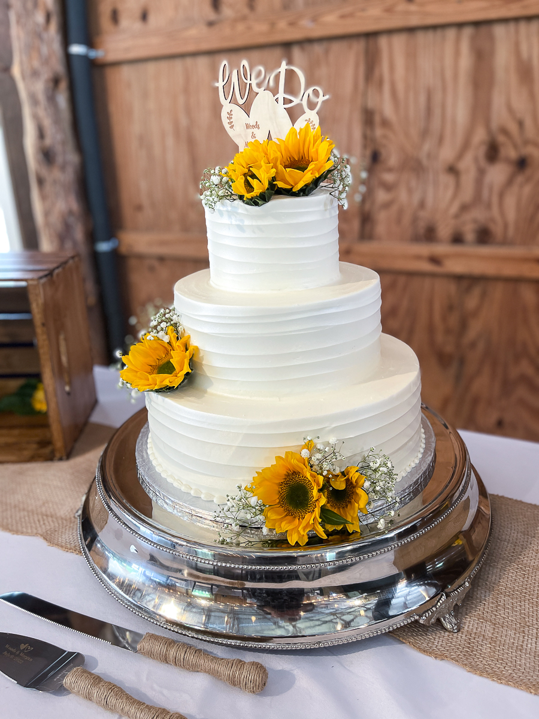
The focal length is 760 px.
[request] the depth at the "we do" text topper @ (x=263, y=103)? Round it.
[reply] Maybe 35 inches.
[request] Find the depth of the white frosted cake @ (x=281, y=353). Round it.
[reply] It's roughly 33 inches from the lens.
[request] 13 inches: is the silver cake stand @ (x=284, y=571) farther than that from the camera?
[reply] Yes.
[request] Estimate the true distance between the silver cake stand @ (x=284, y=571) and the white frosted cake @ (x=281, y=353). Round it.
[reply] I'd say 9 inches.
[request] How far away from the viewer does the surface at (x=341, y=335) sit? Round it.
[reply] The camera is 34 inches from the surface at (x=341, y=335).
[request] For the surface at (x=262, y=239) and the surface at (x=12, y=440), which is farther from the camera?
[reply] The surface at (x=12, y=440) is the farther one.
[request] the depth at the surface at (x=421, y=492)? Round it.
[reply] About 34 inches.
